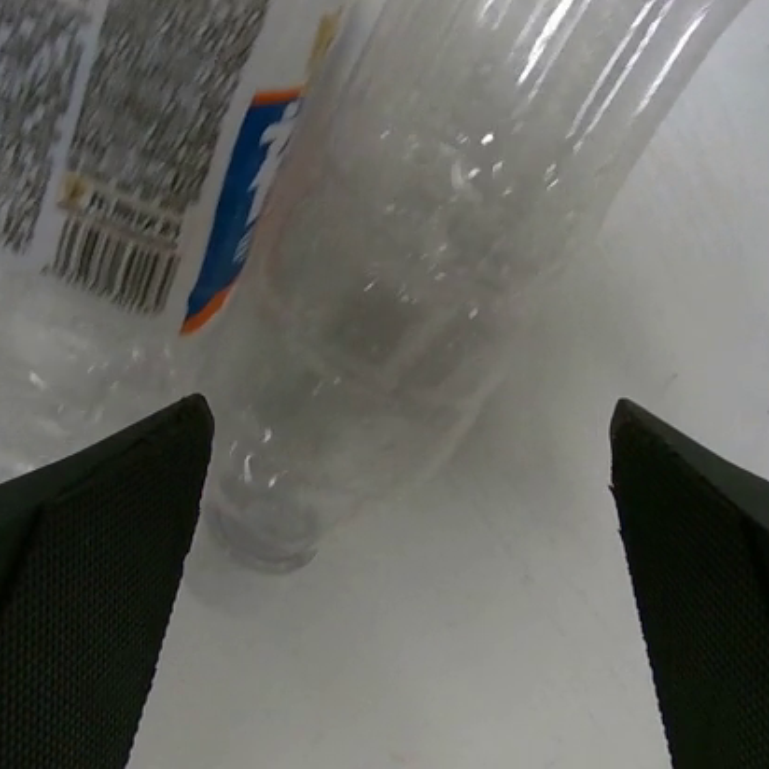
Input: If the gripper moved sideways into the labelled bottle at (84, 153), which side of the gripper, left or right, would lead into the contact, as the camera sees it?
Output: Left
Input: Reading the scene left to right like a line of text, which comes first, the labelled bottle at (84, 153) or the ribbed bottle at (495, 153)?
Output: The labelled bottle
